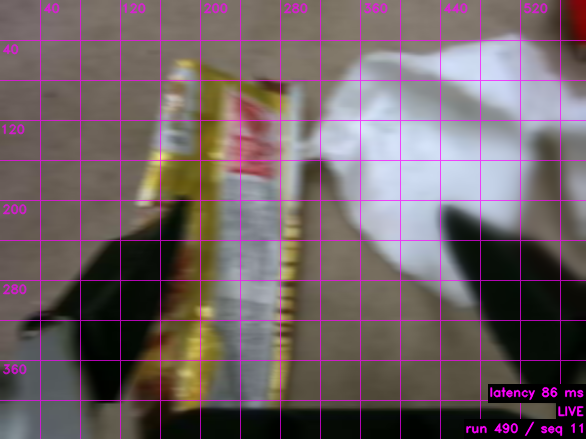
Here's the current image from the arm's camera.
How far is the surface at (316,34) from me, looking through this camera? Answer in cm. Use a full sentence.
In camera coordinates, the surface at (316,34) has a depth of 19.9 cm.
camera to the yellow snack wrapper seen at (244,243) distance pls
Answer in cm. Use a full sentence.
The yellow snack wrapper seen at (244,243) appears at a camera distance of 14.5 cm.
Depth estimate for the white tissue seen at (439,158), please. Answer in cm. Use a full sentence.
The depth of the white tissue seen at (439,158) is 16.2 cm.
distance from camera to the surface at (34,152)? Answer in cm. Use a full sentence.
Along the camera's viewing axis, the surface at (34,152) is 17.4 cm out.
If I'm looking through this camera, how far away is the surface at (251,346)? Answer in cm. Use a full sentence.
Seen from the camera, the surface at (251,346) lies at a depth of 13.7 cm.
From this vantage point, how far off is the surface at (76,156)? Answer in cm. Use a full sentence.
The z-distance from the camera to the surface at (76,156) is 17.4 cm.
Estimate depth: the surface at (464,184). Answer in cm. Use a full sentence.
The distance from the camera to the surface at (464,184) is 15.5 cm.
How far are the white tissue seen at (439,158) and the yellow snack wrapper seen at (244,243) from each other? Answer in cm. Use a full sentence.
The Euclidean distance from the white tissue seen at (439,158) to the yellow snack wrapper seen at (244,243) measures 11.0 cm.
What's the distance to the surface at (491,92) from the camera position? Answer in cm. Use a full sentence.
The range from the camera to the surface at (491,92) is 15.7 cm.
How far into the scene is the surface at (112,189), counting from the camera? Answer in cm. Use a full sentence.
Seen from the camera, the surface at (112,189) lies at a depth of 16.9 cm.
